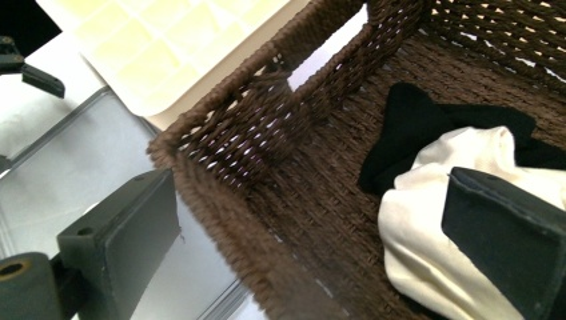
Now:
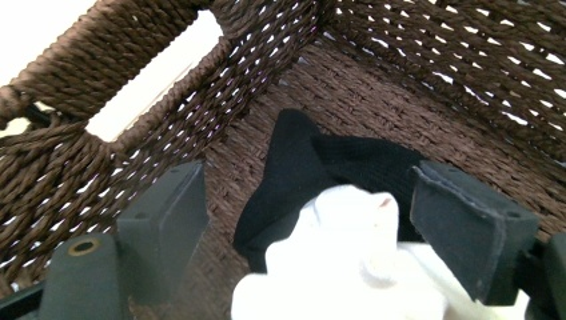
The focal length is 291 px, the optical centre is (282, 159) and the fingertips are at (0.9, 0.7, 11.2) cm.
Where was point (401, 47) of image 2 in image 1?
[489, 39]
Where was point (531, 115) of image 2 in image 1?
out of view
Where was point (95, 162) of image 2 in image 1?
[286, 103]
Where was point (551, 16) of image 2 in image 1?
out of view
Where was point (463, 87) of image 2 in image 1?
[545, 69]
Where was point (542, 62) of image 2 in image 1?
out of view
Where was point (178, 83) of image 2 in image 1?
[336, 54]
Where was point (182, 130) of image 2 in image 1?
[325, 93]
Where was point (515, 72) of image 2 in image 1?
out of view
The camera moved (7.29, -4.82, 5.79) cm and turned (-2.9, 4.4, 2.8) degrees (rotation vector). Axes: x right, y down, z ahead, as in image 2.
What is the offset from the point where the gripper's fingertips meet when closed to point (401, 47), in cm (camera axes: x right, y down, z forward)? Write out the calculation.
Match in image 1: (489, 39)
Lens distortion: small
Without the rotation = (489, 39) rotated by (2.9, -4.4, -2.8) degrees = (455, 19)
Shift in x = 455 - 401 = 54 px
Pixels from centre = 455 - 282 = 173 px
Depth = (focal length · move right - pixels from centre · move ahead) / shift = (291 · 7.29 - 173 · 5.79) / 54 = (2121.39 - 1001.67) / 54 = 1119.72 / 54 = 20.7 cm
Right of the camera = (x - centre x) · depth / focal length = (401 - 282) · 20.7 / 291 = 8.5 cm
Down from the camera = (y - centre y) · depth / focal length = (47 - 159) · 20.7 / 291 = -8.0 cm
From the fingertips = (right, down, depth) - fingertips = (8.5, -8.0, 20.7) - (0.9, 0.7, 11.2) = (7.6, -8.7, 9.5) cm
Between the fingers? no
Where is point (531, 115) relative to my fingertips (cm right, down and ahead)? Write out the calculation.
Match in image 1: out of view, so can't triangulate
Depth ≈ 16.5 cm
Right of the camera ≈ 14.3 cm
Down from the camera ≈ -2.5 cm
From the fingertips = (right, down, depth) - fingertips = (14.3, -2.5, 16.5) - (0.9, 0.7, 11.2) = (13.4, -3.2, 5.3) cm
Between the fingers? no
